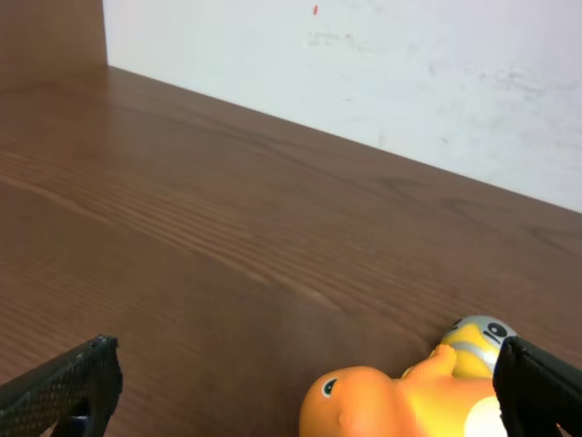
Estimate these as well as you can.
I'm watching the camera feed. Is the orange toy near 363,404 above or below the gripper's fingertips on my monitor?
The orange toy near 363,404 appears below the gripper's fingertips in the photo.
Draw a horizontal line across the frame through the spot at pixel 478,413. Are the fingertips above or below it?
The fingertips appear above the spot at pixel 478,413 in the frame.
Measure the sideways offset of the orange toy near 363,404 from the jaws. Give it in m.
I'd say 0.031 m right.
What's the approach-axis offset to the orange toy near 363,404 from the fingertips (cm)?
6.5 cm.
